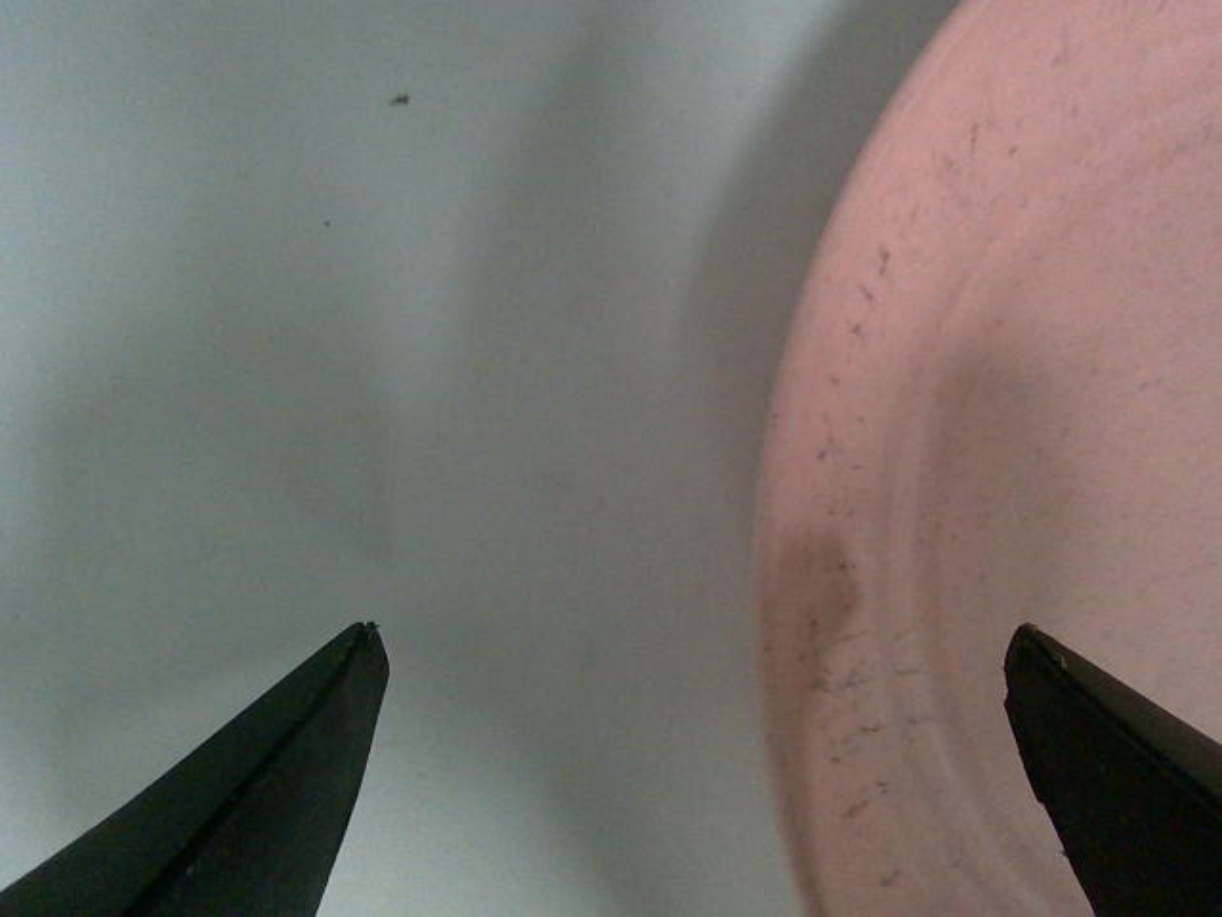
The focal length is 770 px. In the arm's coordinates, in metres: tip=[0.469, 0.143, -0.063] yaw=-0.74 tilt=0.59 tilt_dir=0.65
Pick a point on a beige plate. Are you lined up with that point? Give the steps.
Beige plate: at (995, 453)
Where the gripper would land: (659, 617)
Error right in the image ≈ 0.054 m
Error up in the image ≈ 0.026 m
Image right, in the arm's axes = (cos(yaw), sin(yaw)) = (cos(-0.74), sin(-0.74)) = (0.738, -0.674)
Image up, in the arm's axes = (-sin(yaw), cos(yaw)) = (0.674, 0.738)
Move = error right × image right + error up × image up = 0.054 × (0.738, -0.674) + 0.026 × (0.674, 0.738) = (0.057, -0.017) m
Target = tip + move = (0.469, 0.143) + (0.057, -0.017) = (0.526, 0.126) m
Length of the move = √(0.057² + (-0.017)²) = 0.059 m
Lined up (within 0.02 m)? 0.059 ≥ 0.02, so no
